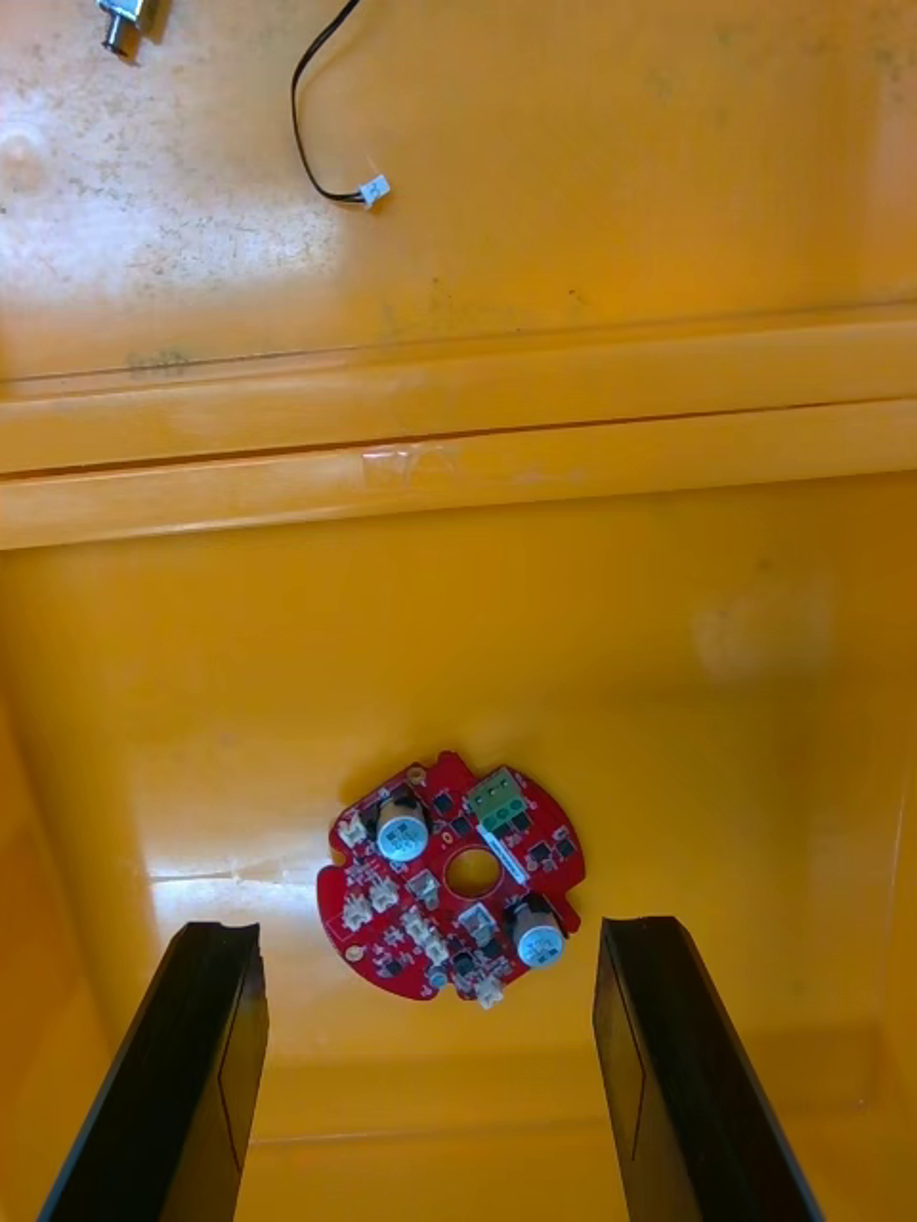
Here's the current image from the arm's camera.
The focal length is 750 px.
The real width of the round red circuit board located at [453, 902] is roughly 9.1 cm.
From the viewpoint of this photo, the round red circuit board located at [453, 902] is 25.6 cm away.
